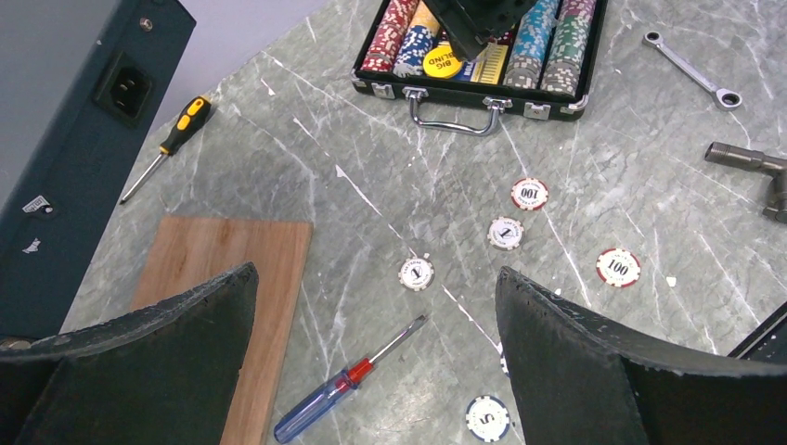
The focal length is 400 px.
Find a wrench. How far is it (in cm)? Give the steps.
Location: (728, 99)
Endpoints: (644, 36), (737, 107)
Apparent size = sqrt((737 - 644)^2 + (107 - 36)^2) = 117 px
Physical size: about 13.5 cm
Depth = focal length * physical size / apparent size = 400 * 13.5 / 117 = 46.2 cm
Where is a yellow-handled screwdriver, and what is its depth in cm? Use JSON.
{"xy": [192, 118], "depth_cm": 59.1}
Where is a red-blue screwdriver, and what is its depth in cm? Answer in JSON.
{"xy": [316, 405], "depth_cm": 40.4}
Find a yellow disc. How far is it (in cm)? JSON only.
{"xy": [441, 64], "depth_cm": 50.5}
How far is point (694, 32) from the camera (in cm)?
48.6
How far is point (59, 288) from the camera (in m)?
0.181
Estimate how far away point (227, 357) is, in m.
0.121
